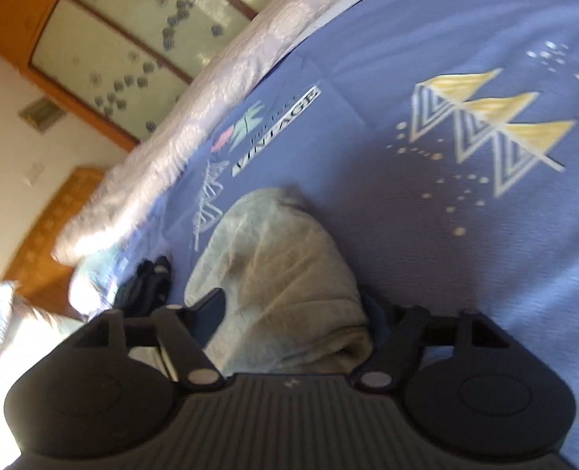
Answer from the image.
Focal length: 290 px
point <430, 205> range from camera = 166 millimeters
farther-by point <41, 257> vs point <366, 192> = 791 millimeters
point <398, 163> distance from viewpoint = 203 millimeters
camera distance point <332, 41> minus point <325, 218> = 205 millimeters
